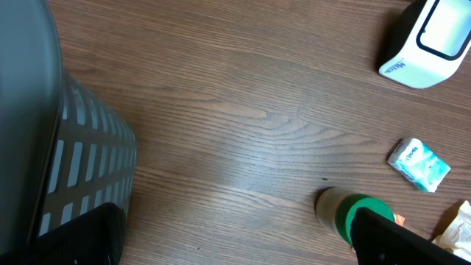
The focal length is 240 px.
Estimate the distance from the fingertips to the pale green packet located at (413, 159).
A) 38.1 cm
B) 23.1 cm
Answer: A)
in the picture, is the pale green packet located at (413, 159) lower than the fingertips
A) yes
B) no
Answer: B)
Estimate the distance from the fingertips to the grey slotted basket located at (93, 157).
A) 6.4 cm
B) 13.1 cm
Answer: B)
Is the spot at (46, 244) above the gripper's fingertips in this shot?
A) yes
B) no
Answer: B)
